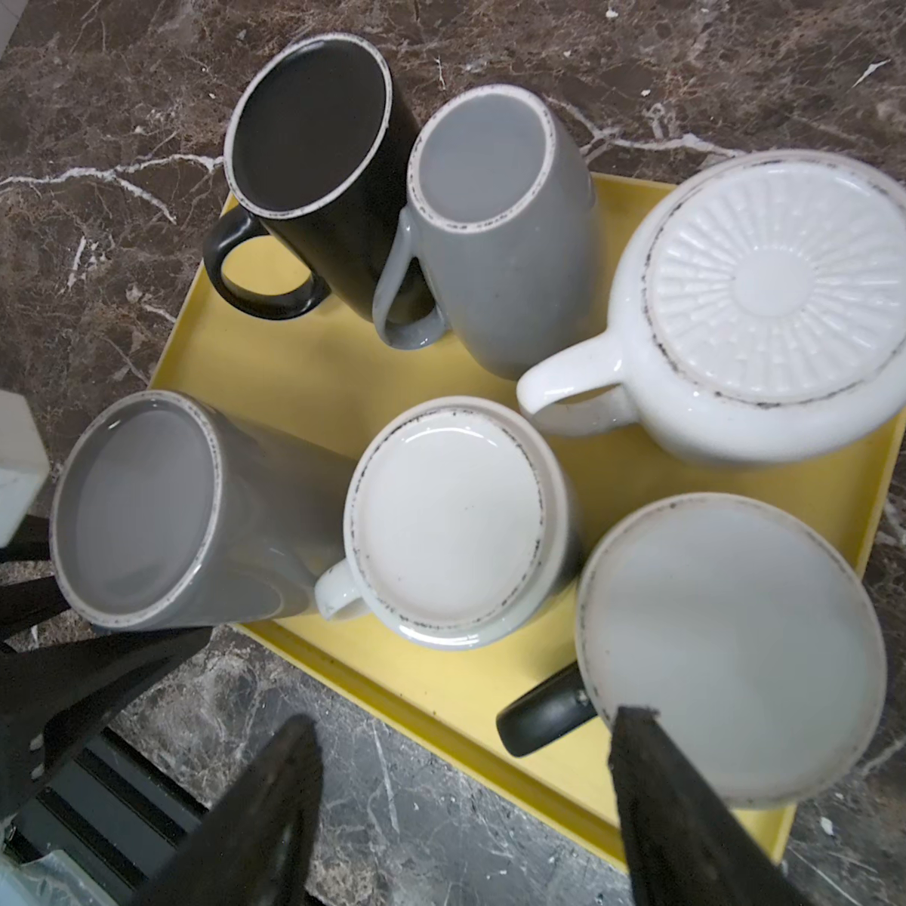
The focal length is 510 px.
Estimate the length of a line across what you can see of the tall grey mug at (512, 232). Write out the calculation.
Real size: about 7.4 cm
Endpoints: (405, 205), (599, 255)
Apparent size = sqrt((599 - 405)^2 + (255 - 205)^2) = 200 px
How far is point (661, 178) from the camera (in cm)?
26.1
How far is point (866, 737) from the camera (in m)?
0.110
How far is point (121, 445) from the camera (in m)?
0.179
